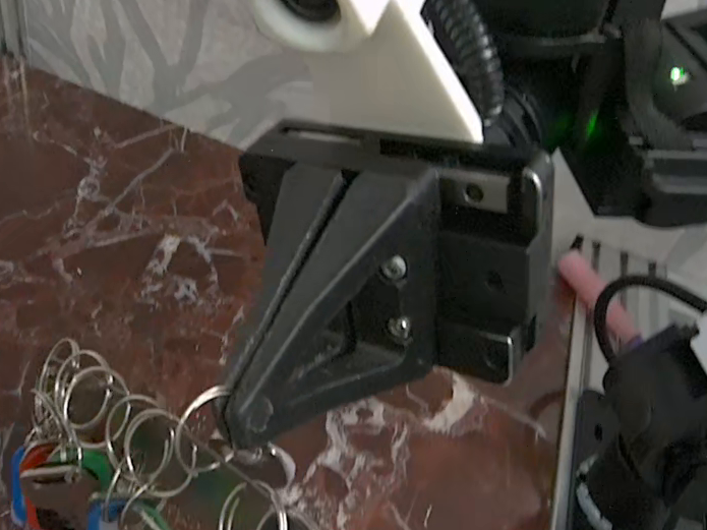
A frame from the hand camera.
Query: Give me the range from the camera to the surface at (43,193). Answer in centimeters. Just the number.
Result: 64.3
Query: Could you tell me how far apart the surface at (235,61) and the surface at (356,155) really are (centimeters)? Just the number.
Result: 61.4
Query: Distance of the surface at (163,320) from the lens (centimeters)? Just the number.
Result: 56.7
